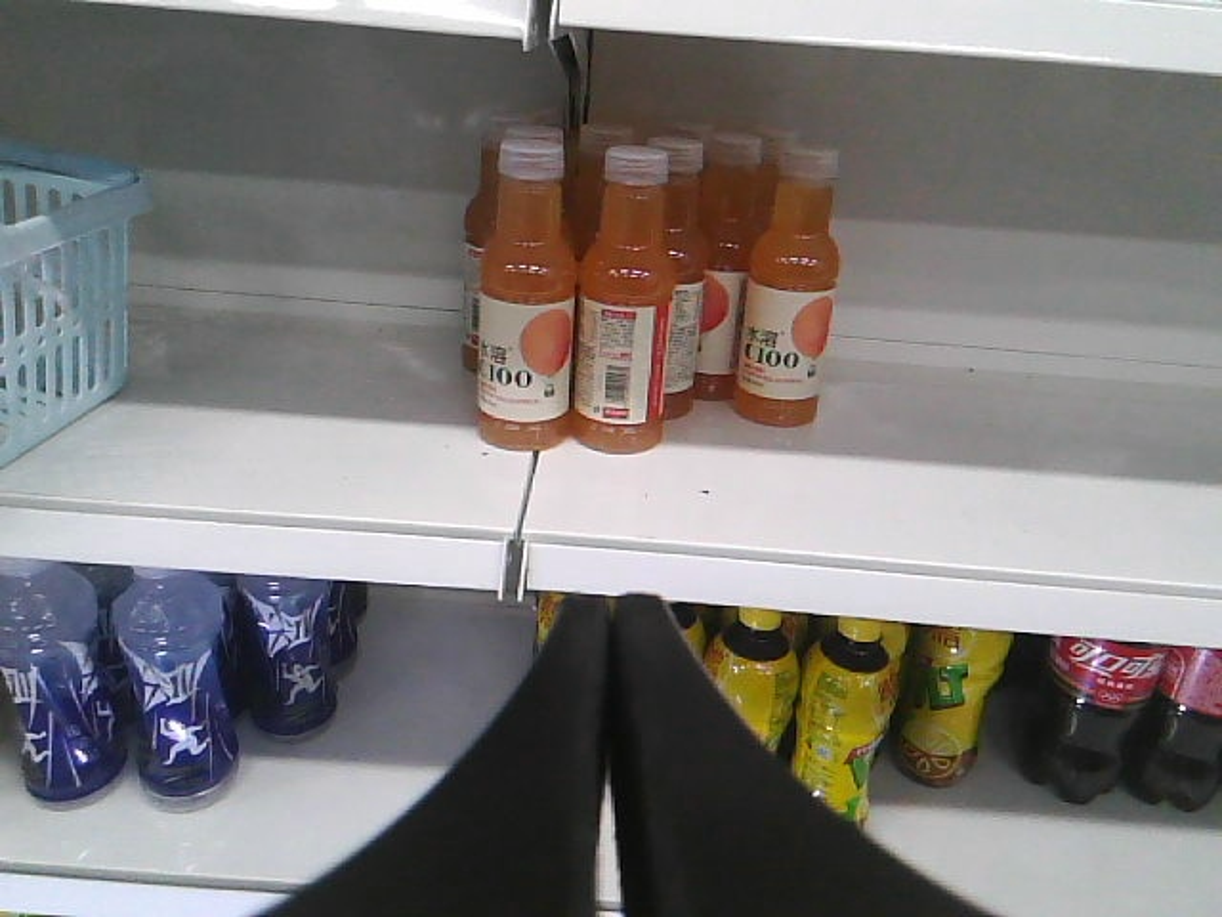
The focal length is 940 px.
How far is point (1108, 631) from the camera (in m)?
0.541
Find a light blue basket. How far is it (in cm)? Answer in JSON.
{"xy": [52, 230], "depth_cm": 55.5}
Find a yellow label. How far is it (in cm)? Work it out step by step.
Pixel: (842, 705)
Endpoints: (797, 725), (877, 743)
Span in pixels = √((877 - 797)² + (743 - 725)²) = 82 px
Physical span ≈ 5.6 cm
Depth = focal length × physical span / span in pixels = 940 × 5.6 / 82 = 64.2 cm
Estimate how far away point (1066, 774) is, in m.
0.764
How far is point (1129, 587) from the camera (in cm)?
53.9
